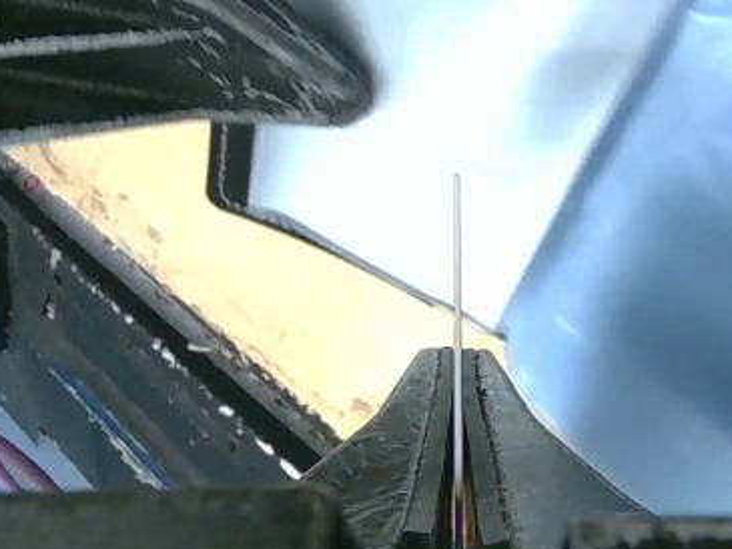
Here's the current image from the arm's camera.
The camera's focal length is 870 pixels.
Of the point at (11, 271) and the point at (185, 95), is the latter farther from the camera? Yes or no? -> no
Of the point at (704, 219) and the point at (323, 373), is the latter farther from the camera? Yes or no? -> yes
Of the point at (221, 255) and the point at (17, 263), is the latter farther from the camera? Yes or no? -> yes
